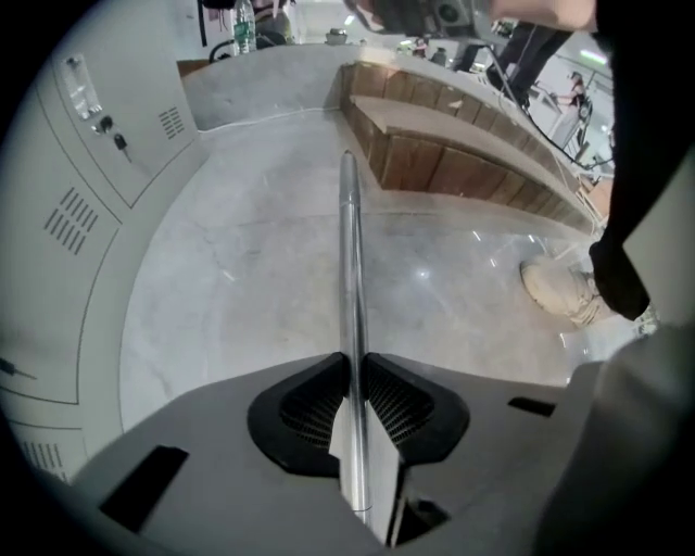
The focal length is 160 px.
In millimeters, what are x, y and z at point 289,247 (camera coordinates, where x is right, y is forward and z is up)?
(-72, 187, 37)

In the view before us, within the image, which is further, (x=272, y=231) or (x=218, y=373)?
(x=272, y=231)

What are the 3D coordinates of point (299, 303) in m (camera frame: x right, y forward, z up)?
(-0.052, 0.162, -0.027)

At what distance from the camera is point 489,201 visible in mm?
255

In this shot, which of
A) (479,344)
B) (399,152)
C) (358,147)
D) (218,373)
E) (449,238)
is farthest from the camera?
(358,147)

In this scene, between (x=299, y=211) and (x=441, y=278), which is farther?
(x=299, y=211)

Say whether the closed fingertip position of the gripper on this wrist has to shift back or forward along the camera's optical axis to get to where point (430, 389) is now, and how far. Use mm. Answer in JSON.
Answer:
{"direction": "back", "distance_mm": 49}

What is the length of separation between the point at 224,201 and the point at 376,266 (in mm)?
263

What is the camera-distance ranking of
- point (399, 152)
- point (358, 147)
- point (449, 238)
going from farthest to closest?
1. point (358, 147)
2. point (449, 238)
3. point (399, 152)

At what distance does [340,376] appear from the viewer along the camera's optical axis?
103 mm

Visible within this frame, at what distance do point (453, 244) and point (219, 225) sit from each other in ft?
1.098

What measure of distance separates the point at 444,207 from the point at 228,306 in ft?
1.087

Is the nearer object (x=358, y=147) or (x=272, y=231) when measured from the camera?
(x=272, y=231)

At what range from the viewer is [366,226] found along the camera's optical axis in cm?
20.7

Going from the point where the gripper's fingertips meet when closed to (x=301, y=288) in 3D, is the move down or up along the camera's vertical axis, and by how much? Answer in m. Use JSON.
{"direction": "up", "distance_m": 0.042}

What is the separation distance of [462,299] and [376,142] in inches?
9.48

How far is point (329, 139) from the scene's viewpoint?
32.2cm

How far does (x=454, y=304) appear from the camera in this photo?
17.3 centimetres

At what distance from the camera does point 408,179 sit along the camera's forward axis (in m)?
0.219

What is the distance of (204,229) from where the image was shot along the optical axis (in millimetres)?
191

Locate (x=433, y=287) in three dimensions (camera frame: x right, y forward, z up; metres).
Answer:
(0.099, 0.180, -0.011)

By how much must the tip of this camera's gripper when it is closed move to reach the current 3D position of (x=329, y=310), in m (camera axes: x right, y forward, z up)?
(-0.028, 0.052, 0.021)

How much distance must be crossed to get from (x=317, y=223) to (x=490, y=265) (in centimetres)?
25.4

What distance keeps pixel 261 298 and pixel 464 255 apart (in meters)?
0.261

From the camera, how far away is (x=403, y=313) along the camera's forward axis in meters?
0.166

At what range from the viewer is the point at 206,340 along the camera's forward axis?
0.449 feet

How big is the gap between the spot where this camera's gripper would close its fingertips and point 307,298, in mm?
82
